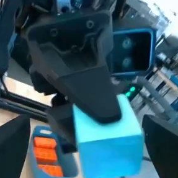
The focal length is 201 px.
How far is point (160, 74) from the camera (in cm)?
376.6
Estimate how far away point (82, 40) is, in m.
0.151
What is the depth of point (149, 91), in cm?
377.1
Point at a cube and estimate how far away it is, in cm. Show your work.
Pixel: (108, 141)
Endpoints: (76, 146), (142, 131)
Apparent size = sqrt((142 - 76)**2 + (146 - 131)**2) = 68 px
Actual size ~ 3.2 cm
Depth = focal length * actual size / apparent size = 201 * 3.2 / 68 = 9.5 cm
